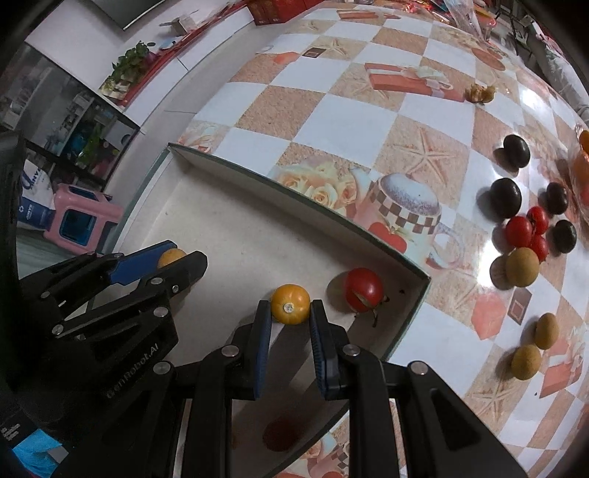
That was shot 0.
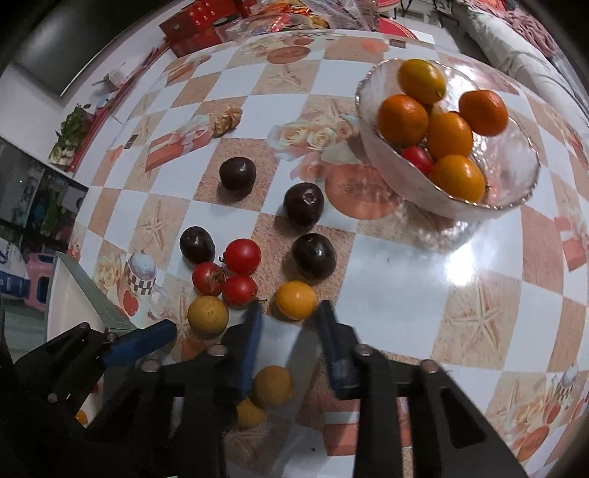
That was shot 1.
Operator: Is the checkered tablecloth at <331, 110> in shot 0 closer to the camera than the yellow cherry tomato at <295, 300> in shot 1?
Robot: no
